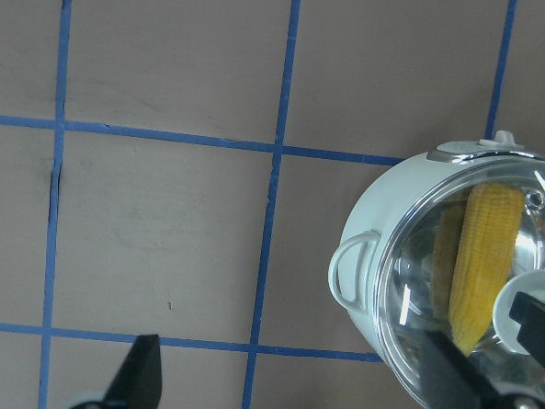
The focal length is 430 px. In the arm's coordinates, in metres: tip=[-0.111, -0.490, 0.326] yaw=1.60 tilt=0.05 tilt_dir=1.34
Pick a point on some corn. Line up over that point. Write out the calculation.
Corn: pixel (494, 207)
Where the gripper would land: (251, 206)
Offset right in the image ≈ 0.229 m
Offset up in the image ≈ 0.009 m
Image right, in the arm's axes = (cos(yaw), sin(yaw)) = (cos(1.60), sin(1.60)) = (-0.029, 1.000)
Image up, in the arm's axes = (-sin(yaw), cos(yaw)) = (-1.000, -0.029)
Move = offset right × image right + offset up × image up = 0.229 × (-0.029, 1.000) + 0.009 × (-1.000, -0.029) = (-0.016, 0.229) m
Goal = tip + move = (-0.111, -0.490) + (-0.016, 0.229) = (-0.127, -0.261) m
Distance to move = √((-0.016)² + 0.229²) = 0.230 m
Lined up to begin with (within 0.02 m)? 0.230 ≥ 0.02, so no
